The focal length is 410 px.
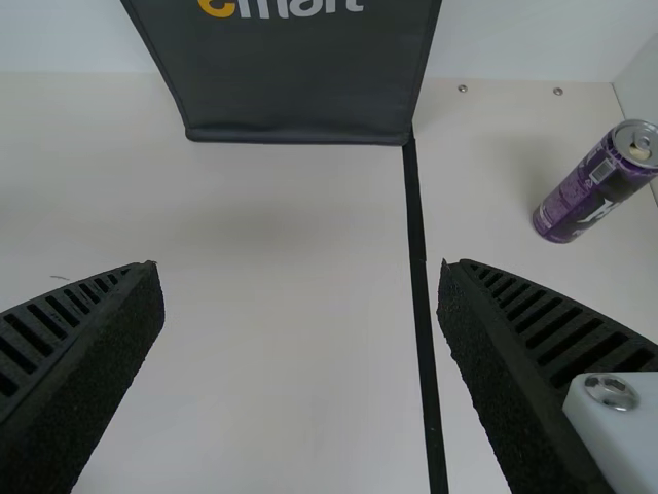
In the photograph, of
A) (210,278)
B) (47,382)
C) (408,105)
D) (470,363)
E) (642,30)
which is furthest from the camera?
(642,30)

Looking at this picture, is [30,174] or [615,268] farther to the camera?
[30,174]

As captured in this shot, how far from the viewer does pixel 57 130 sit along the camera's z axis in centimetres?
54.5

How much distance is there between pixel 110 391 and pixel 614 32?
0.69m

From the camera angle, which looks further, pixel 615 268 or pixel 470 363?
pixel 615 268

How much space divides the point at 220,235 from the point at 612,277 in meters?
0.46

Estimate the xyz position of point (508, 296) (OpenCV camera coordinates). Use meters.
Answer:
(0.041, 0.012, 0.093)

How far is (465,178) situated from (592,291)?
0.20 m

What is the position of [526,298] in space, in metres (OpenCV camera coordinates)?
(0.044, 0.012, 0.090)

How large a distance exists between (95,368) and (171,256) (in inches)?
16.28

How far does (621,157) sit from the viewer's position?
1.160 ft

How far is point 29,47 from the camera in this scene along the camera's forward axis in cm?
55.6

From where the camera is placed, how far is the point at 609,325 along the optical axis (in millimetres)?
79

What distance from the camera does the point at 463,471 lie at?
0.38 m

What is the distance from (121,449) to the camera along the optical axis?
383 mm

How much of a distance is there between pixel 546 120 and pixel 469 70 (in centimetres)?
13.2

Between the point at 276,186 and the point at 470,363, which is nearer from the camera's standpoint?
the point at 470,363

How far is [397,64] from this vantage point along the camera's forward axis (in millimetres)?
432

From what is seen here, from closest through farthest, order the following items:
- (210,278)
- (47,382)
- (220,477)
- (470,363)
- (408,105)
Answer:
1. (47,382)
2. (470,363)
3. (220,477)
4. (210,278)
5. (408,105)

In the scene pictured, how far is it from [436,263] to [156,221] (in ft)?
1.11

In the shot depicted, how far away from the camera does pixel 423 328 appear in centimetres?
43.7

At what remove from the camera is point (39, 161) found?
1.716ft

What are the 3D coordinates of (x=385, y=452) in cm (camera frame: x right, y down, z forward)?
(5.3, 19.7, 38.5)
